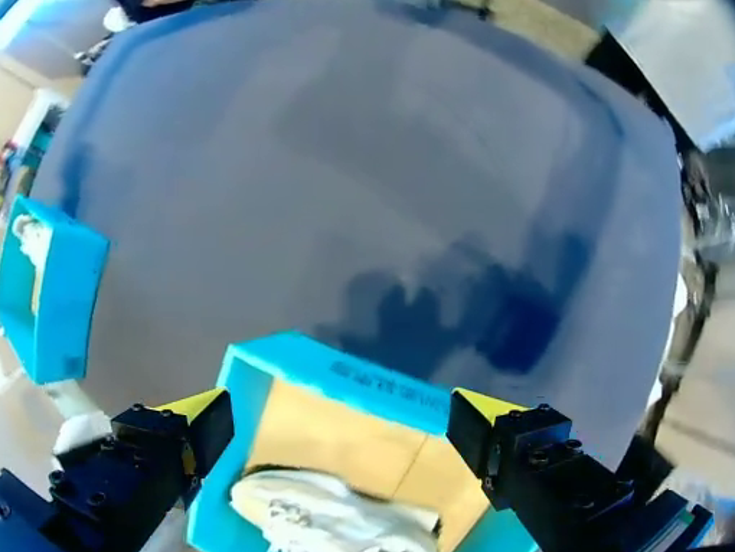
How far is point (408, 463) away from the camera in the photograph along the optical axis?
1.119ft

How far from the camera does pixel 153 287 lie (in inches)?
15.74

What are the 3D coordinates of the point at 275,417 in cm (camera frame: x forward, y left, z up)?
(35.9, 11.8, -18.7)

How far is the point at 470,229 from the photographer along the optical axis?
36.6 cm

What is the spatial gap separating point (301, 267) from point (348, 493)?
30.6 cm

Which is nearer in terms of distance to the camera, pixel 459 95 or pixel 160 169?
pixel 459 95

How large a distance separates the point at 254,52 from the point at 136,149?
30.1 cm

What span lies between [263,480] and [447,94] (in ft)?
1.955

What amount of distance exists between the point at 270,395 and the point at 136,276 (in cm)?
30.9

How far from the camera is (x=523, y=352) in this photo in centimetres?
34.5

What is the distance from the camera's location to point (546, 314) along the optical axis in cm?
34.6

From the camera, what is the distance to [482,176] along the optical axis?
371 millimetres

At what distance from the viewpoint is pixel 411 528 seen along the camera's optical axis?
11.17 inches

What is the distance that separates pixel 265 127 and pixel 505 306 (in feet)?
1.385

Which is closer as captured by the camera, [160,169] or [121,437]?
[121,437]

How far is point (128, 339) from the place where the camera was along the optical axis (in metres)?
0.397

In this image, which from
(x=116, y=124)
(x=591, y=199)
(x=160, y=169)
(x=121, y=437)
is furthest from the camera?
(x=116, y=124)

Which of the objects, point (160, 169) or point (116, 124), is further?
point (116, 124)

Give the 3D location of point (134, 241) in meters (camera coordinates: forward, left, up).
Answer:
(0.413, 0.401, 0.062)

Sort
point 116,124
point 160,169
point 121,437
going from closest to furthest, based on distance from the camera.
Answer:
point 121,437 < point 160,169 < point 116,124

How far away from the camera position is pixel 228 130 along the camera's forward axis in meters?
0.415

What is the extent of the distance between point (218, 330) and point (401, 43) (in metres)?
0.543

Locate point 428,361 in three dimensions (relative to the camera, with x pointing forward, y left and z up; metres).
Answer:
(0.355, -0.075, -0.102)
